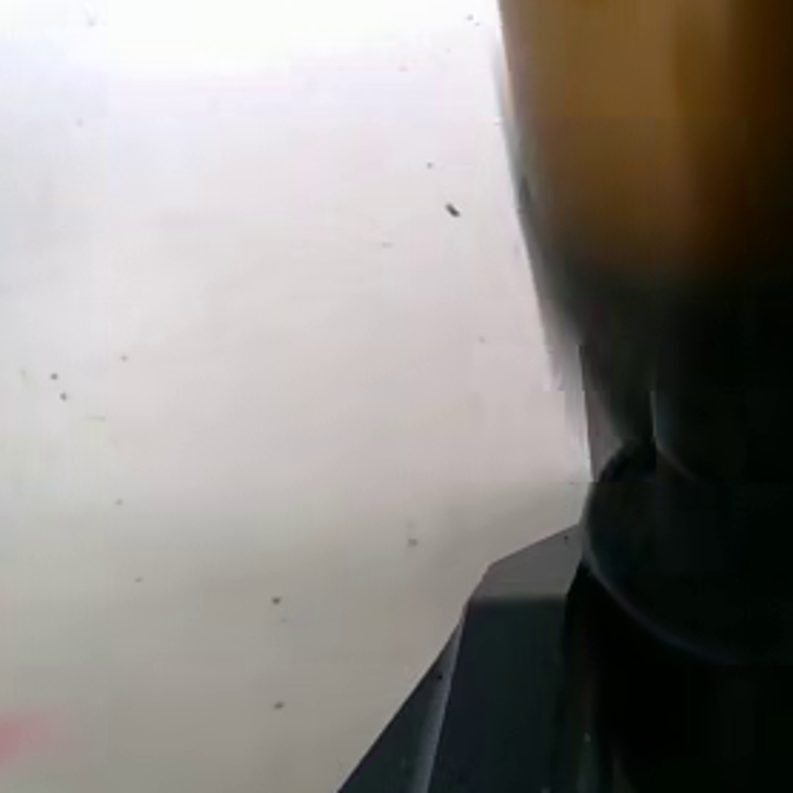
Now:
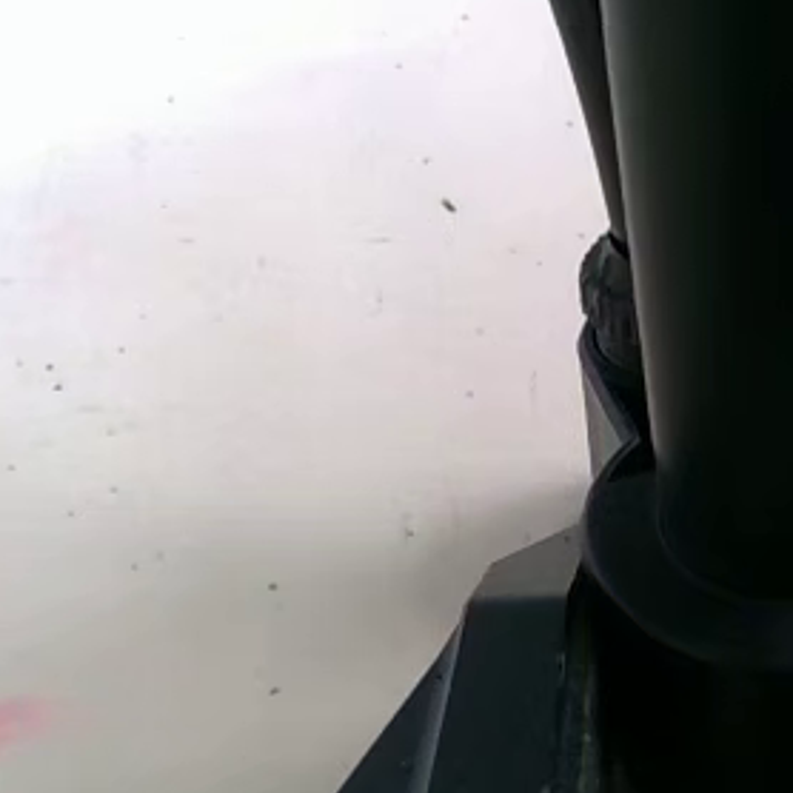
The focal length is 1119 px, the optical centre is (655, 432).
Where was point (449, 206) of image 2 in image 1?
[453, 211]
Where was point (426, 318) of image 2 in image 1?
[429, 324]
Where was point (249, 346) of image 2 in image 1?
[253, 354]
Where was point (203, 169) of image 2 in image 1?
[207, 174]
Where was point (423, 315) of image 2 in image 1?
[426, 321]
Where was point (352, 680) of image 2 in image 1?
[355, 693]
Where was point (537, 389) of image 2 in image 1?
[540, 397]
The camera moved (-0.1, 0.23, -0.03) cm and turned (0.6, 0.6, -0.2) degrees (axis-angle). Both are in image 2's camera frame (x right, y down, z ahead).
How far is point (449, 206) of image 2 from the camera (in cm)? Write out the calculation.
Same point in image 1: (453, 211)
Lens distortion: small
Without the rotation = (453, 211) rotated by (-0.6, -0.6, 0.2) degrees = (442, 222)
Parallax in y = 222 − 206 = 16 px
Pixels from centre = 222 − 432 = -210 px
Depth = (focal length × move down − pixels from centre × move ahead) / parallax = (1119 × 0.23 − (-210) × (-0.03)) / 16 = (257.37 − 6.3) / 16 = 251.07 / 16 = 15.7 cm
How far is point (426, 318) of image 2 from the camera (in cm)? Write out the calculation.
Same point in image 1: (429, 324)
Lens distortion: small
Without the rotation = (429, 324) rotated by (-0.6, -0.6, 0.2) degrees = (417, 335)
Parallax in y = 335 − 318 = 17 px
Pixels from centre = 335 − 432 = -97 px
Depth = (focal length × move down − pixels from centre × move ahead) / parallax = (1119 × 0.23 − (-97) × (-0.03)) / 17 = (257.37 − 2.91) / 17 = 254.46 / 17 = 15.0 cm
